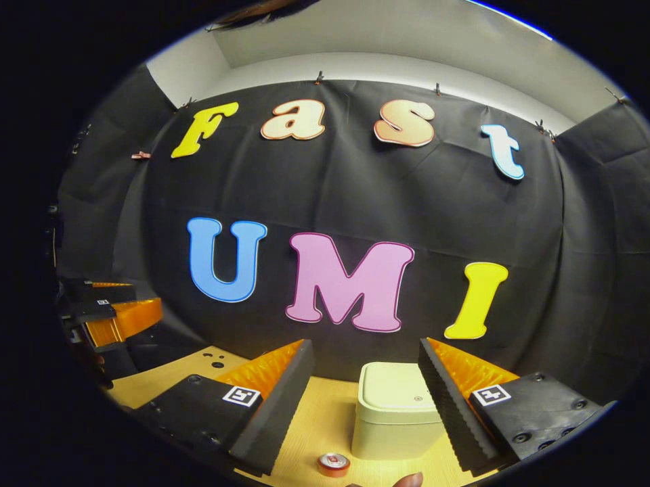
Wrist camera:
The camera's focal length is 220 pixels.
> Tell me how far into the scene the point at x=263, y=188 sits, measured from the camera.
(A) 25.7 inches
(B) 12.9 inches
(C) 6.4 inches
(A)
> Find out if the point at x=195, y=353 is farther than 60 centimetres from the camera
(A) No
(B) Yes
(B)
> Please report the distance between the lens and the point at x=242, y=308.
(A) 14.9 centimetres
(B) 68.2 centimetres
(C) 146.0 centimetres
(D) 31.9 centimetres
(B)
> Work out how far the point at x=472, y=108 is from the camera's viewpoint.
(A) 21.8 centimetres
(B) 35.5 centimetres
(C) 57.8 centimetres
(C)
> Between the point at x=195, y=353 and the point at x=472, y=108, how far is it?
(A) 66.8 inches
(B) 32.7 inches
(A)
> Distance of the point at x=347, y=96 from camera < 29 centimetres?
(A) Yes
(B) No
(B)
